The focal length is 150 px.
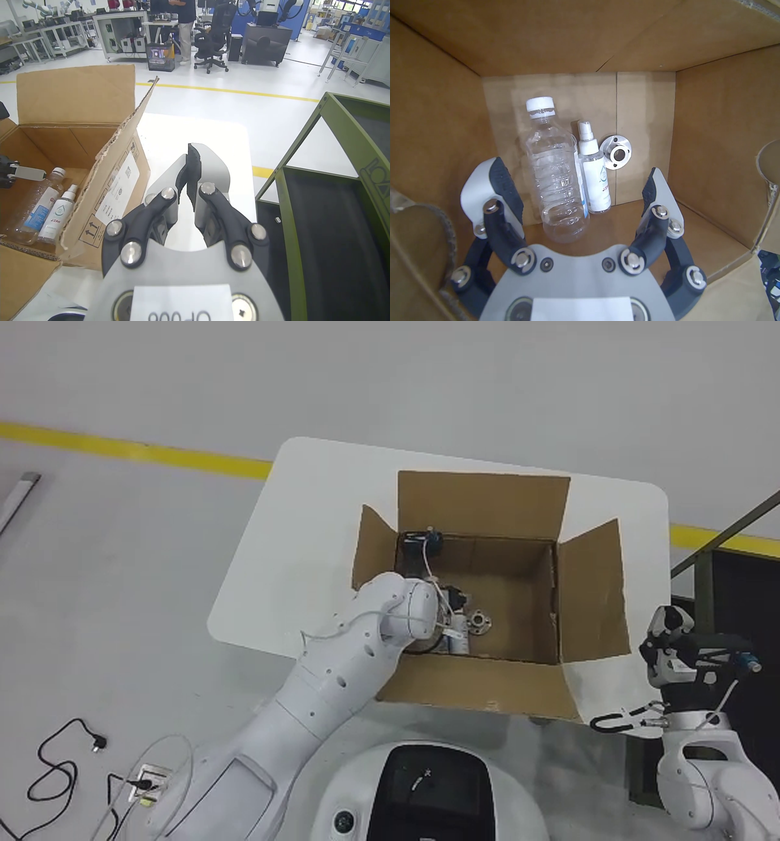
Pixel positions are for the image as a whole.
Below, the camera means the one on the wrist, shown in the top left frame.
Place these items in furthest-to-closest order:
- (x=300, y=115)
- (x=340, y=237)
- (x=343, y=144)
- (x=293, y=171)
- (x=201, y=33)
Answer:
(x=201, y=33) → (x=300, y=115) → (x=293, y=171) → (x=340, y=237) → (x=343, y=144)

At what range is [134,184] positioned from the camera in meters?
0.311

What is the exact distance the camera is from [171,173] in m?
0.106

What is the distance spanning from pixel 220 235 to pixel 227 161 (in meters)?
0.386

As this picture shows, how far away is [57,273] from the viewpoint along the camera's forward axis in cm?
26.9

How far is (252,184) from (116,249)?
0.386 metres

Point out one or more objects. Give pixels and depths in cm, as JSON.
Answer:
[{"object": "metal-framed bench", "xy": [122, 31], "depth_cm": 283.0}, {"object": "black office chair", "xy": [212, 39], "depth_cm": 241.8}, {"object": "dark cabinet", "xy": [262, 44], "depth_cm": 258.7}, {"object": "olive-green cart", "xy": [300, 140], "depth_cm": 51.1}]

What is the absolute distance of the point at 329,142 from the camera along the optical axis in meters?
1.303

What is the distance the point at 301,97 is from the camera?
6.617 feet

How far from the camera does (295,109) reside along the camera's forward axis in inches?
70.94

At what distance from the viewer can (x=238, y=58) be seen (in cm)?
307.1

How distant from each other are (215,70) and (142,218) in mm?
3212

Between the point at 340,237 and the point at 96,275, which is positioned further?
the point at 340,237

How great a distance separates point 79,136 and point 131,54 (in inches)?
135.87

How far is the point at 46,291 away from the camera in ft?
0.822

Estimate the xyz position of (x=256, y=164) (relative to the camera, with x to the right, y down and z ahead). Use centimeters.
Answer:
(59.7, 5.6, 123.8)

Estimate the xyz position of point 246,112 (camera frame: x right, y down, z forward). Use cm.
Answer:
(71.5, -55.7, 175.6)

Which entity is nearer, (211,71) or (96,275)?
(96,275)
